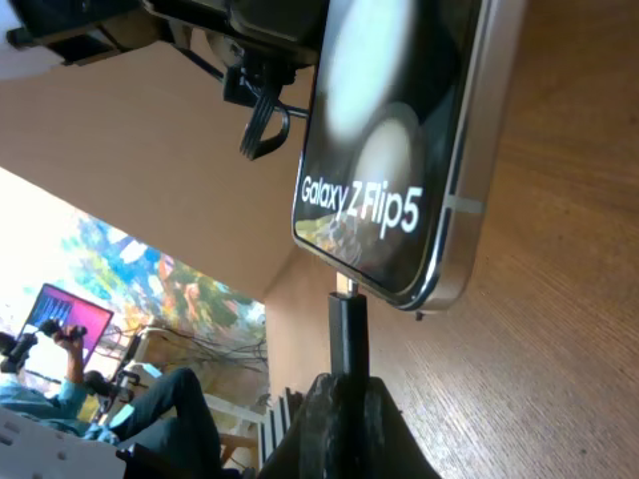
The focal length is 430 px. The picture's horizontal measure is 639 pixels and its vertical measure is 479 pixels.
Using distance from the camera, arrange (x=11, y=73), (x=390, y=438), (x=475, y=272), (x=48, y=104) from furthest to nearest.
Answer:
1. (x=48, y=104)
2. (x=475, y=272)
3. (x=11, y=73)
4. (x=390, y=438)

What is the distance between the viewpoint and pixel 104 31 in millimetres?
208

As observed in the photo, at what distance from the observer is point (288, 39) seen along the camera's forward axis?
135mm

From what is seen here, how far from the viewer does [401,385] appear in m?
0.35

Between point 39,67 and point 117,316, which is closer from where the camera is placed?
point 39,67

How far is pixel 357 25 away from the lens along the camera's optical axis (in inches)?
3.77

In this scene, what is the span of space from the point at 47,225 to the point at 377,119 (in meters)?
2.18

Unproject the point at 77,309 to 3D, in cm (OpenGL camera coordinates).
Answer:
(-109.5, -31.9, -206.9)

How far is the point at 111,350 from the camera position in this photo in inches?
84.13

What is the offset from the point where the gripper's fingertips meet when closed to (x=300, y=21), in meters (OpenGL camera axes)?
(-0.014, 0.100, -0.036)

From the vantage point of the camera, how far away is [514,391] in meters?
0.25

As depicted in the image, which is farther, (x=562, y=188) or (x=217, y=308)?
(x=217, y=308)

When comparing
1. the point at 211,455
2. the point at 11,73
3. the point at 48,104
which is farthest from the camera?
the point at 211,455

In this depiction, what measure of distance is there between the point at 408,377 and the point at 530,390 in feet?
0.38

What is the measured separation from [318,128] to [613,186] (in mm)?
243

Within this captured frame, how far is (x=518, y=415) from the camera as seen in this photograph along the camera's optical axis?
0.24m

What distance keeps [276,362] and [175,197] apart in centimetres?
33.2

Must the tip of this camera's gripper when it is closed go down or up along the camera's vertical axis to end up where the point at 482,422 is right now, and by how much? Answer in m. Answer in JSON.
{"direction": "down", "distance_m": 0.080}

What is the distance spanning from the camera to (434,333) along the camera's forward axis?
0.34 metres

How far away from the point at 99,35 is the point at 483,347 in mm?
287

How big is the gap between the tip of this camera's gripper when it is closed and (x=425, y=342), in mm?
269

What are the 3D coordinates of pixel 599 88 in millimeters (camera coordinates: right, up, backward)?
(220, 119, -318)

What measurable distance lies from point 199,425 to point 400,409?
1.41 m

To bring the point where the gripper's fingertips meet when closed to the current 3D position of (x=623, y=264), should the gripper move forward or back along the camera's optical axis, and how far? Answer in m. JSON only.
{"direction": "forward", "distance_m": 0.136}

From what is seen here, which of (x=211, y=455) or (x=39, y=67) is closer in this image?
(x=39, y=67)

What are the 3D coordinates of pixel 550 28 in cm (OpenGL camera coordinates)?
(23.9, 21.9, -42.3)

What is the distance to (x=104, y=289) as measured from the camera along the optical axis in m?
2.07
